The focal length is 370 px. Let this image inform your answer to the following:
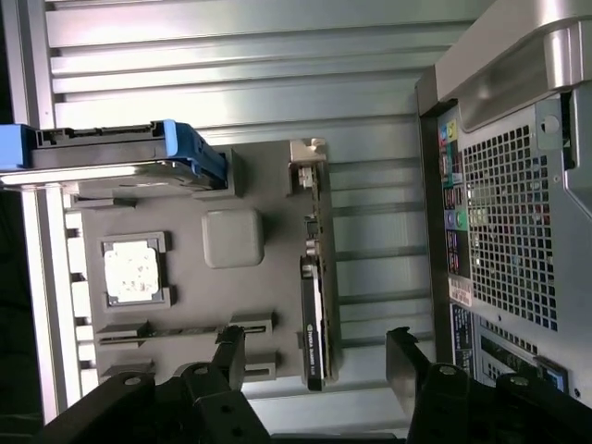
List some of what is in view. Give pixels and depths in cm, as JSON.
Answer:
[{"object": "pale sticker", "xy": [461, 293], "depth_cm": 29.0}, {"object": "thin dark gpu", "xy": [313, 325], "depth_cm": 24.6}]

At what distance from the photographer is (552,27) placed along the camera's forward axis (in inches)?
6.40

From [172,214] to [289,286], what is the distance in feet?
0.390

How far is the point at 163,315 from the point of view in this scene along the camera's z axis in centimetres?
31.6

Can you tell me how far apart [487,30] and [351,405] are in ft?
1.004

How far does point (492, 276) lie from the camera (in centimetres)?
24.5

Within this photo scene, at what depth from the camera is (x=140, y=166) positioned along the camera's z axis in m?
0.169

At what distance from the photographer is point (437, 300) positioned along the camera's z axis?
1.025 ft

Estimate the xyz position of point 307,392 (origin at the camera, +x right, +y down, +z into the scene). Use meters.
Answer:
(0.011, 0.151, 0.329)

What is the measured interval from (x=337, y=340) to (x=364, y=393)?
0.184 ft

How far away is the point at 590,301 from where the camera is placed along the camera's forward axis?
0.164 m

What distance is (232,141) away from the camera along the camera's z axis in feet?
1.055

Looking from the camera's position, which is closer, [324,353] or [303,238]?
[324,353]

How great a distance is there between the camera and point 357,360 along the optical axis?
1.077ft

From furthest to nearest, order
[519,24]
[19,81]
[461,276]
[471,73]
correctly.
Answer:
[19,81] → [461,276] → [471,73] → [519,24]

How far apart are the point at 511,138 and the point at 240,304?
23.8 cm

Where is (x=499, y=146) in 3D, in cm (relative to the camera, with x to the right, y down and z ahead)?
(12.6, -5.0, 22.4)

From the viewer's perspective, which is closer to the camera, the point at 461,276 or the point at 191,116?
the point at 461,276
